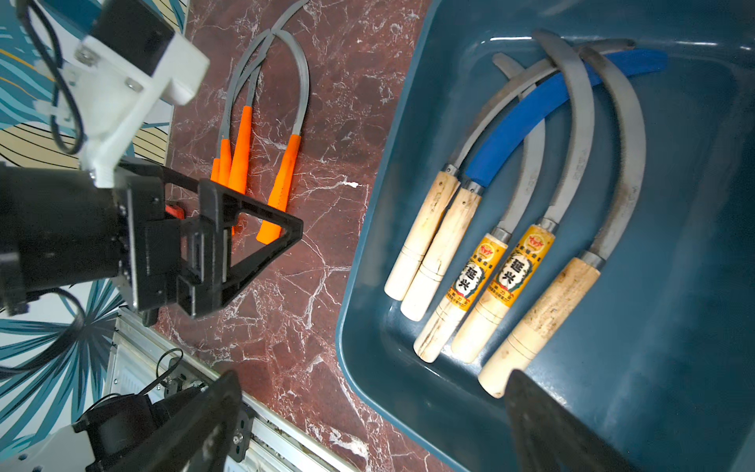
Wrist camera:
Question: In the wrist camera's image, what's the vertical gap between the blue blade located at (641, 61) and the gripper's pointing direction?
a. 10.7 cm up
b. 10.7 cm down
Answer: a.

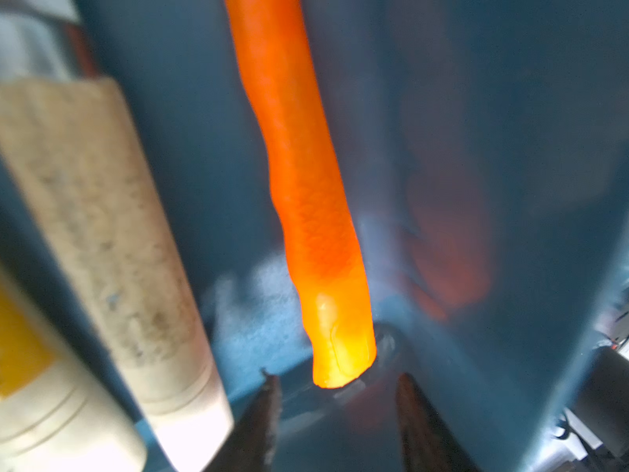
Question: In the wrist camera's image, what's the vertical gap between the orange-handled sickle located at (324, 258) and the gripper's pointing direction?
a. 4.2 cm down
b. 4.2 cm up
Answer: b.

